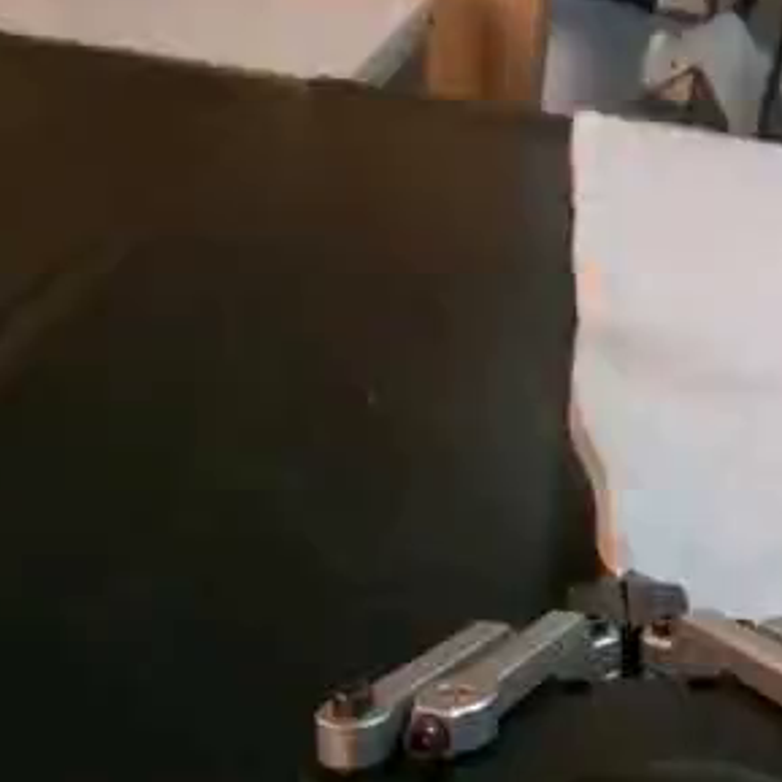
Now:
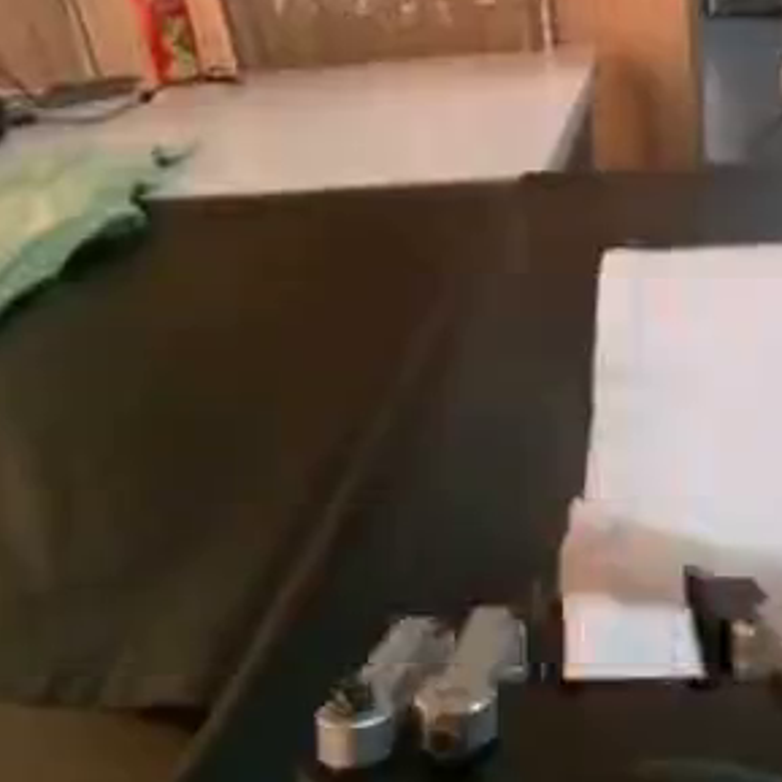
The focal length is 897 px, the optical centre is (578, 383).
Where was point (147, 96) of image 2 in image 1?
out of view
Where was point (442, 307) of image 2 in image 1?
[178, 197]
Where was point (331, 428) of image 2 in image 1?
out of view
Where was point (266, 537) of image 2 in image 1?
out of view
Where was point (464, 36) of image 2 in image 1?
out of view
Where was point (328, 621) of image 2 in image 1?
out of view
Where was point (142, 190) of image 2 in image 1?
out of view
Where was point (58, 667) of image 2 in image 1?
out of view
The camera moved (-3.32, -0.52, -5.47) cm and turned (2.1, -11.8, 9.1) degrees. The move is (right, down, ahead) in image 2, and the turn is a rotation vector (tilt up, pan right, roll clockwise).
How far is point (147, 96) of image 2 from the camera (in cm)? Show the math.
In image 1: out of view, so can't triangulate
Depth ≈ 116.5 cm
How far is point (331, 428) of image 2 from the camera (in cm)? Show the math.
In image 1: out of view, so can't triangulate
Depth ≈ 41.4 cm
